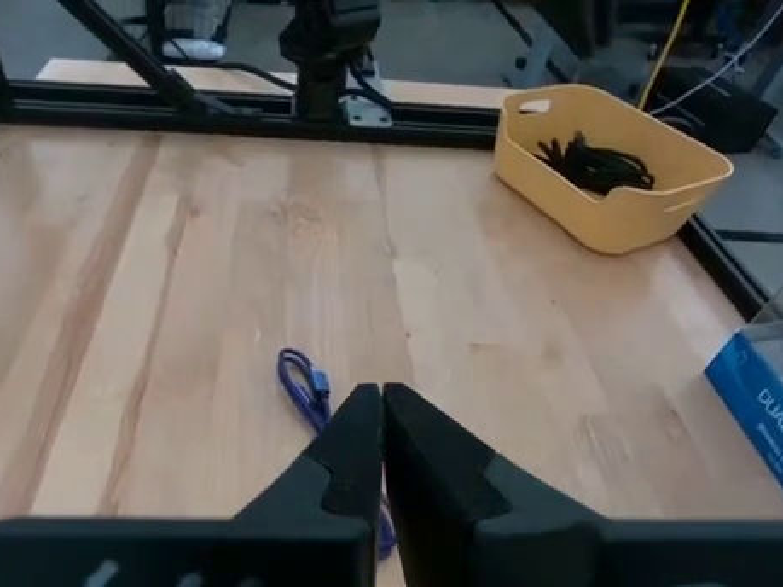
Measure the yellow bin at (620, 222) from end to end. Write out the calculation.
Physical size ~ 20.0 cm
Edges: (500, 118), (687, 217)
Size in pixels = sqrt((687 - 500)**2 + (217 - 118)**2) = 212 px
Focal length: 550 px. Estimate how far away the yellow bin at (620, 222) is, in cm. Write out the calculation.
Distance = focal length * physical size / size in pixels = 550 * 20.0 / 212 = 51.9 cm
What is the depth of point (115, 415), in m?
0.342
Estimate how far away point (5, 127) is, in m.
0.587
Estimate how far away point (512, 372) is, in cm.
39.5
